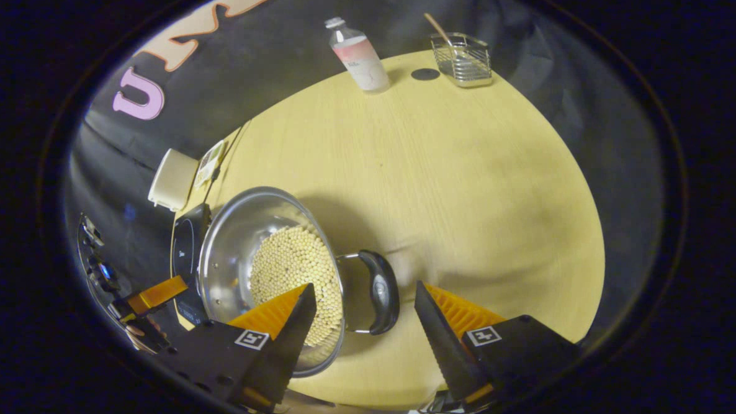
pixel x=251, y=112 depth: 46.5 cm
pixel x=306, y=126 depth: 35.6 cm
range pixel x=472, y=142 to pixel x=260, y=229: 33.3 cm
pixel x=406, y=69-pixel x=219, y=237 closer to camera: pixel x=219, y=237
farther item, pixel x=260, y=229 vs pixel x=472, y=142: pixel x=260, y=229
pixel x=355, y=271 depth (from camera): 22.1 cm
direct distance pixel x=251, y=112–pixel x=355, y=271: 58.2 cm
